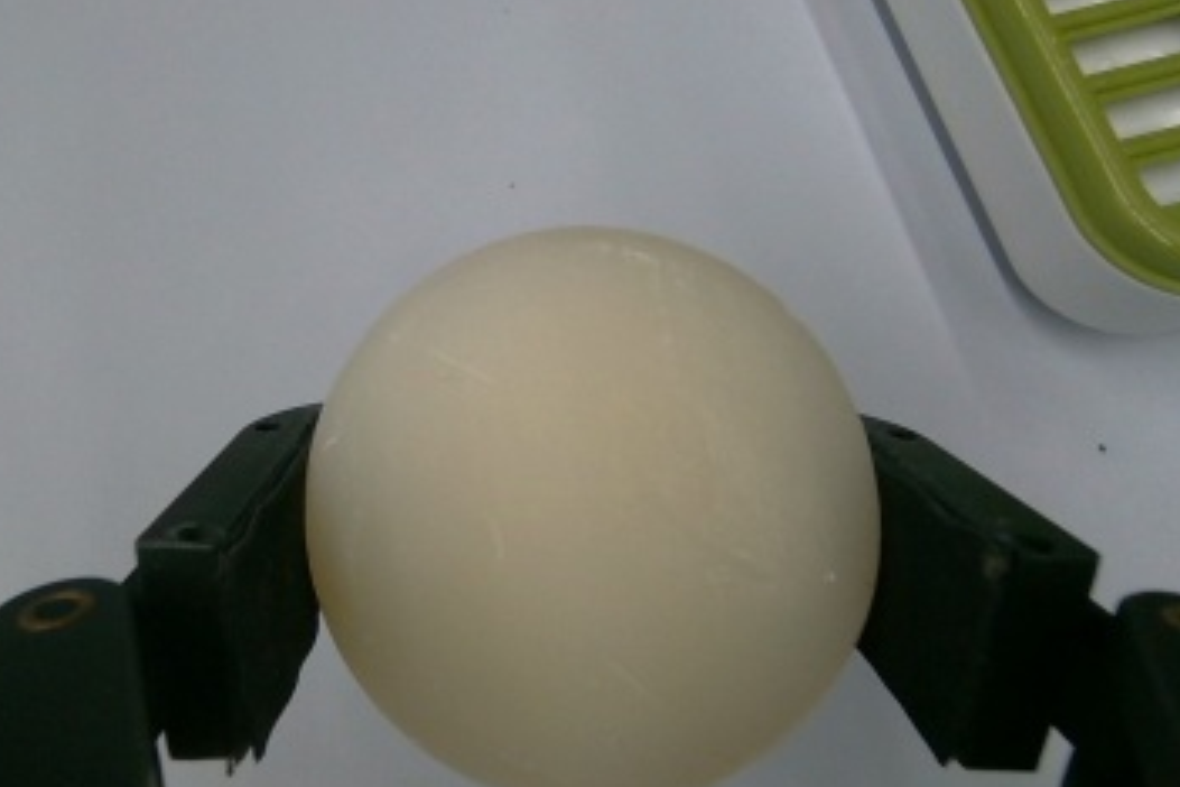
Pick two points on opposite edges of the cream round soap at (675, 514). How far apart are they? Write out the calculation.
Real size ≈ 6.1 cm
Edge pixels: (307, 514), (875, 514)
Size in pixels = 875 - 307 = 568 px
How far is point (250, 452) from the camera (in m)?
0.082
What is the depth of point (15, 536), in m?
0.158
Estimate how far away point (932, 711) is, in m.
0.073
